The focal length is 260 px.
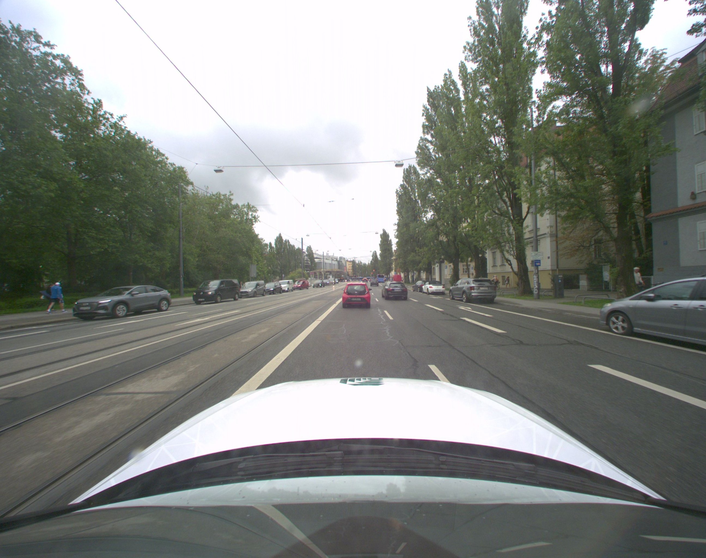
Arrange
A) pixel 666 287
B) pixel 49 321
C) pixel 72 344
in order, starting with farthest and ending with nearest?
pixel 49 321 > pixel 72 344 > pixel 666 287

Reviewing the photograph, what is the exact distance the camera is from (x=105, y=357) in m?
5.37

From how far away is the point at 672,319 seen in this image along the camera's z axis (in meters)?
6.00

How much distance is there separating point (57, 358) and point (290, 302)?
1356 cm

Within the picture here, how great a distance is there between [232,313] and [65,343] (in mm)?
6441

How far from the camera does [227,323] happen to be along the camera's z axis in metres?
9.91

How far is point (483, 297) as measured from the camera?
16986 millimetres

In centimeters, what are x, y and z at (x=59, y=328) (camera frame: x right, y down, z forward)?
(-1149, 195, 1016)

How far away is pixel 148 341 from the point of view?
22.7 ft

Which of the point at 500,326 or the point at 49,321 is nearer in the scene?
the point at 500,326

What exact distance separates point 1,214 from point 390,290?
85.0 ft

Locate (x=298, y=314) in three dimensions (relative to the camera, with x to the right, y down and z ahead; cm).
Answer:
(-273, 167, 1212)

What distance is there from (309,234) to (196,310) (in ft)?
118

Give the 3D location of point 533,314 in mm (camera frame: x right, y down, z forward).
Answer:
(7714, 1620, 11617)

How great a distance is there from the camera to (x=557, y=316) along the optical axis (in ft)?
35.3

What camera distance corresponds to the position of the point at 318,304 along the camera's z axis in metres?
16.9

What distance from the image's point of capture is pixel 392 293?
65.2 feet

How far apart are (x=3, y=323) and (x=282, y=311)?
12.1 meters

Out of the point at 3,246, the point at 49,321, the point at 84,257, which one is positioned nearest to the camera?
the point at 49,321

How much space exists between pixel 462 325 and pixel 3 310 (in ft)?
85.9

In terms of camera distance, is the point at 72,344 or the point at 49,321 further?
the point at 49,321

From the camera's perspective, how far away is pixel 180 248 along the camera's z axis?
29127 mm

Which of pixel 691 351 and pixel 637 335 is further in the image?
pixel 637 335
